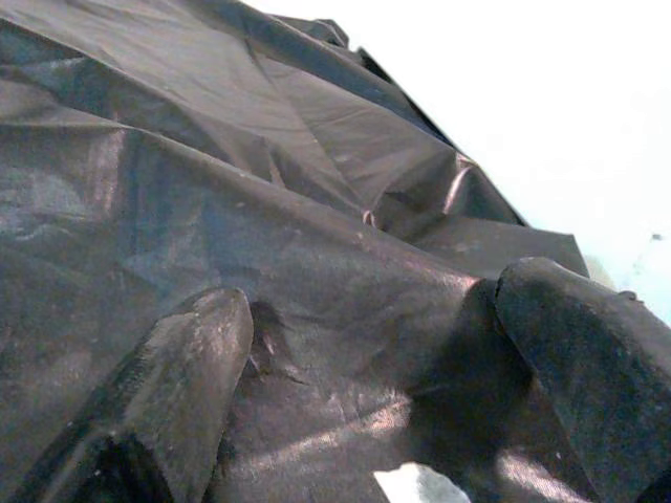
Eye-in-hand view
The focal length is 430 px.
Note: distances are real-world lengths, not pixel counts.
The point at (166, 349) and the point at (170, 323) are 0.3 in apart.
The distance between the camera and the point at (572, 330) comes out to 3.1 in.
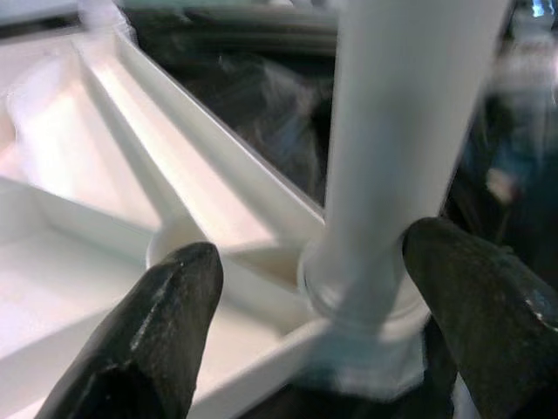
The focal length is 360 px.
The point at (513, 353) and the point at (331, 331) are 2.6 in apart.
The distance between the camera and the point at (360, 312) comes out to 4.5 in.
